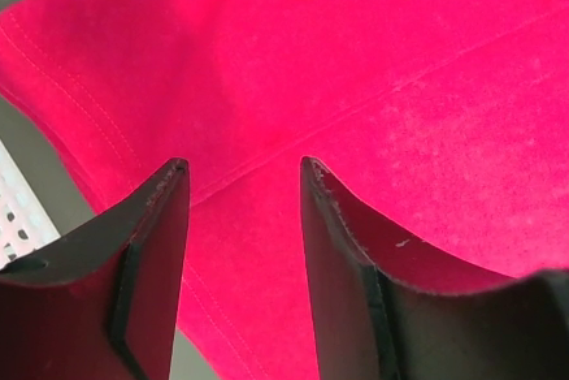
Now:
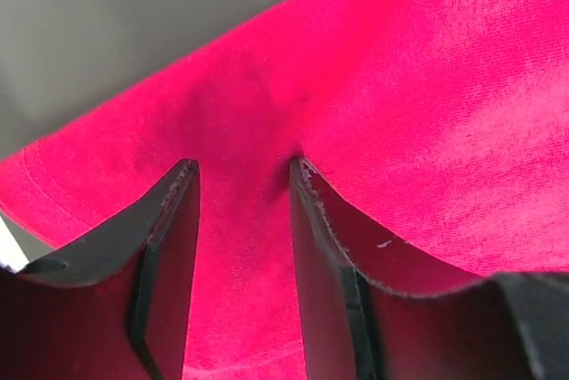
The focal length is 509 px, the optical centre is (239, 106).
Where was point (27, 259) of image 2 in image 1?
out of view
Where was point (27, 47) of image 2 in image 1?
out of view
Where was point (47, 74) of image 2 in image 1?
out of view
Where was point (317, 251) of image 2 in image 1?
on the gripper
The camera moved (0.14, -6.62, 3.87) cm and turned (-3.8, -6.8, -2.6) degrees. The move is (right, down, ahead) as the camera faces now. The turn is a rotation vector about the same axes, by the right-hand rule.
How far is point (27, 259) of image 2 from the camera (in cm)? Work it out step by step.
Match in image 1: out of view, so can't triangulate
Depth ≈ 19.7 cm
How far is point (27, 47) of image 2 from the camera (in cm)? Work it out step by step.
Match in image 1: out of view, so can't triangulate
Depth ≈ 16.5 cm
